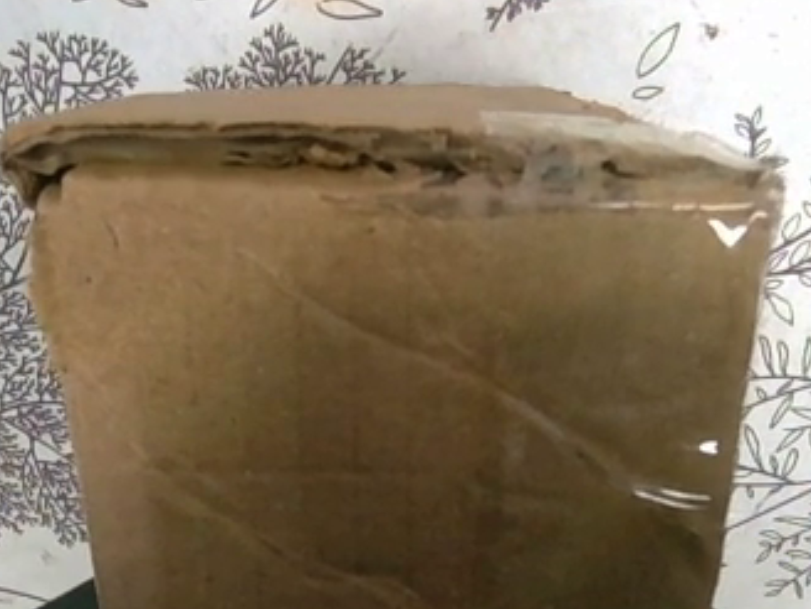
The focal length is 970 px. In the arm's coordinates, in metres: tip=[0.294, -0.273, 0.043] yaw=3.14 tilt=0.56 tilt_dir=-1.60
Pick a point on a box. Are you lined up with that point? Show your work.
Box: at (404, 347)
Where the gripper would land: (394, 524)
Error right in the image: about 0.001 m
Error up in the image: about 0.046 m
Image right, in the arm's axes = (cos(yaw), sin(yaw)) = (cos(3.14), sin(3.14)) = (-1.000, 0.002)
Image up, in the arm's axes = (-sin(yaw), cos(yaw)) = (-0.002, -1.000)
Move = error right * image right + error up * image up = 0.001 * (-1.000, 0.002) + 0.046 * (-0.002, -1.000) = (-0.001, -0.046) m
Goal = tip + move = (0.294, -0.273) + (-0.001, -0.046) = (0.293, -0.319) m
Length of the move = sqrt((-0.001)^2 + (-0.046)^2) = 0.046 m
Lined up (within 0.02 m)? 0.046 >= 0.02, so no
